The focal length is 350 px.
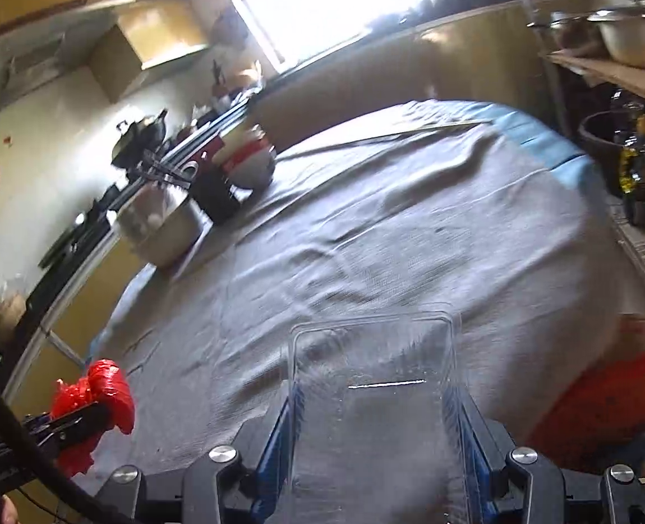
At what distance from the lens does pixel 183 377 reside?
0.34 m

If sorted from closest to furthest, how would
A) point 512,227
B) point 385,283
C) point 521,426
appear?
point 521,426
point 512,227
point 385,283

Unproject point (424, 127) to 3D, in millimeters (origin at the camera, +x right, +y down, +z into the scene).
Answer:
(152, -215, 495)

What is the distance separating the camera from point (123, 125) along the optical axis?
1263 millimetres

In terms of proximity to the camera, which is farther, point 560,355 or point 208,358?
point 208,358

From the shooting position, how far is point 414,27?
1.20m

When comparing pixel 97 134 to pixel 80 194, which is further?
pixel 97 134

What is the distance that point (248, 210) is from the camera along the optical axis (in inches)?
24.59

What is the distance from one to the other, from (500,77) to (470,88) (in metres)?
0.15

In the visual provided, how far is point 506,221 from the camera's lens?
0.24m

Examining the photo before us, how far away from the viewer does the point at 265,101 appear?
1.58 metres

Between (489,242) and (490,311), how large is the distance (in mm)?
70

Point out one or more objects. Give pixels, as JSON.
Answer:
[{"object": "clear plastic tray", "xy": [379, 440]}]

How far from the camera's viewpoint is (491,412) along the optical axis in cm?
14.7

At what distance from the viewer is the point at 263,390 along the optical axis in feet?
0.83

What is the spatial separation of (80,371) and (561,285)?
902 mm

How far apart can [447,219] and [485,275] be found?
0.09 m

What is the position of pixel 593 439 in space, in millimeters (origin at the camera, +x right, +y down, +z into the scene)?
(200, 129, 173)
